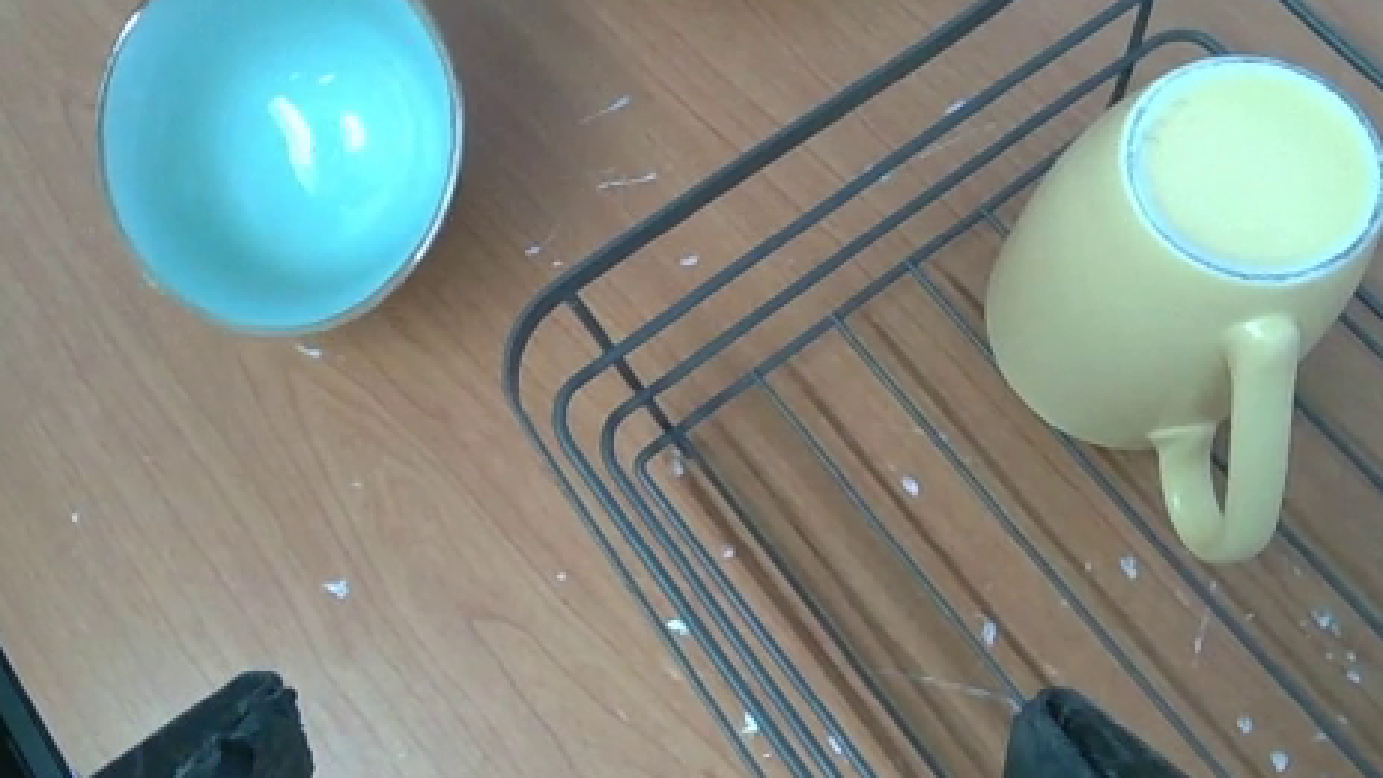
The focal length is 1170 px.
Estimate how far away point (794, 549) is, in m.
0.359
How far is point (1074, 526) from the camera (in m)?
0.354
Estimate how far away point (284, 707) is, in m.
0.089
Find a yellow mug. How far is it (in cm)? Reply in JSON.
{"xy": [1181, 254], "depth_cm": 25.0}
